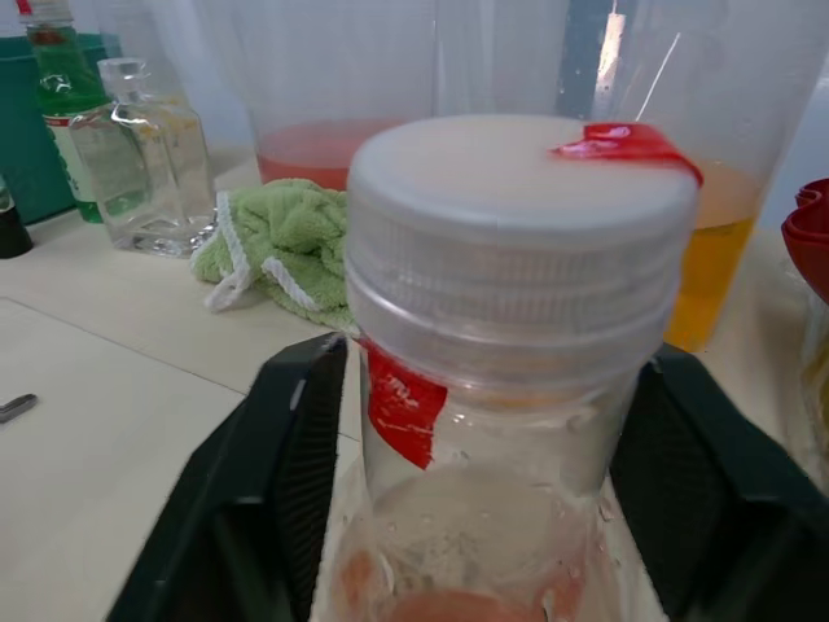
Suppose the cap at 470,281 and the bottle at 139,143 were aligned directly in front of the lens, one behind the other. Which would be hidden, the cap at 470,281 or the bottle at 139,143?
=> the bottle
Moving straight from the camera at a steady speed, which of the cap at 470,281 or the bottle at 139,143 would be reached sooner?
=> the cap
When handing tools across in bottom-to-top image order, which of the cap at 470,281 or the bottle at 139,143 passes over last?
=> the bottle
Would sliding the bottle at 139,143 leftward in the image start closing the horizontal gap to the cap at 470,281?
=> no
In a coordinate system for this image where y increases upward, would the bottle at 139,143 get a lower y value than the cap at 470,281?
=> no
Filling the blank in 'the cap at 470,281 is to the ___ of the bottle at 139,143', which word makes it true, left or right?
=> right
